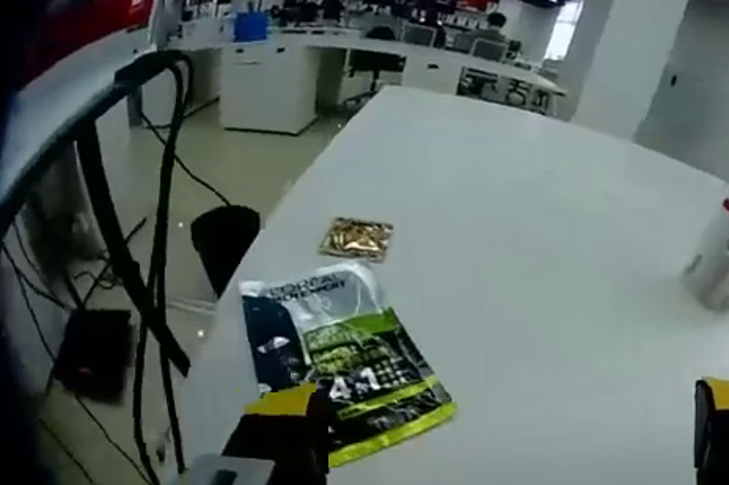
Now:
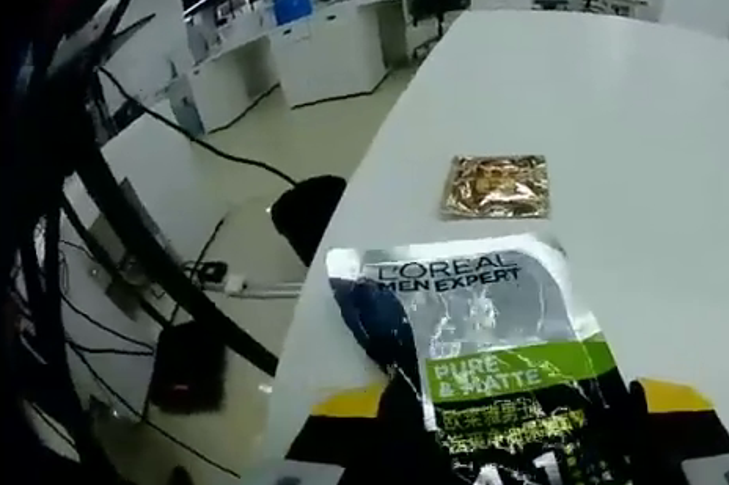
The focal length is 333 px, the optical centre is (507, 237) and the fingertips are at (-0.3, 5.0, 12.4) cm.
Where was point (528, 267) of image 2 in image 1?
[351, 280]
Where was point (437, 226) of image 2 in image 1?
[315, 259]
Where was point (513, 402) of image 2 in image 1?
[348, 347]
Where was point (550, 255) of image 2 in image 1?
[366, 274]
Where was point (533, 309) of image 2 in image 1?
[352, 302]
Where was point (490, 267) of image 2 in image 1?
[330, 281]
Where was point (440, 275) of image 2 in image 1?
[303, 288]
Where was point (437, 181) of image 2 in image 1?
[322, 230]
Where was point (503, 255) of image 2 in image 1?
[338, 273]
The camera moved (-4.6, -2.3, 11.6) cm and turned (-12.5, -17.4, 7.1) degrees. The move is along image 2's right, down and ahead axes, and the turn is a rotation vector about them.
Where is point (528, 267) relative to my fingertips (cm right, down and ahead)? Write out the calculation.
In image 1: (351, 280)
Lens distortion: too large to triangulate
Estimated depth: about 14.7 cm
Right of the camera = (x - centre x) * depth / focal length = (528 - 507) * 14.7 / 333 = 0.9 cm
Down from the camera = (y - centre y) * depth / focal length = (267 - 237) * 14.7 / 333 = 1.3 cm
Offset = (right, down, depth) - fingertips = (0.9, 1.3, 14.7) - (-0.3, 5.0, 12.4) = (1.2, -3.7, 2.3) cm
Between the fingers? no
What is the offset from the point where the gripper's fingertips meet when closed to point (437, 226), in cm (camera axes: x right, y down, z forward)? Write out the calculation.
In image 1: (315, 259)
Lens distortion: too large to triangulate
Estimated depth: about 18.2 cm
Right of the camera = (x - centre x) * depth / focal length = (437 - 507) * 18.2 / 333 = -3.8 cm
Down from the camera = (y - centre y) * depth / focal length = (226 - 237) * 18.2 / 333 = -0.6 cm
Offset = (right, down, depth) - fingertips = (-3.8, -0.6, 18.2) - (-0.3, 5.0, 12.4) = (-3.5, -5.6, 5.8) cm
Between the fingers? no
